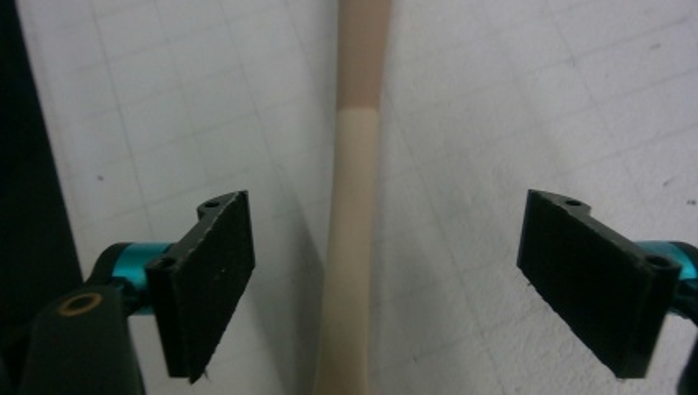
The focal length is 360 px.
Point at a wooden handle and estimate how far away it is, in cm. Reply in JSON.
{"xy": [343, 353], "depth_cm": 9.4}
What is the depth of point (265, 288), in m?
0.12
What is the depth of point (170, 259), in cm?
6.5
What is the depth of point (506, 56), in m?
0.13
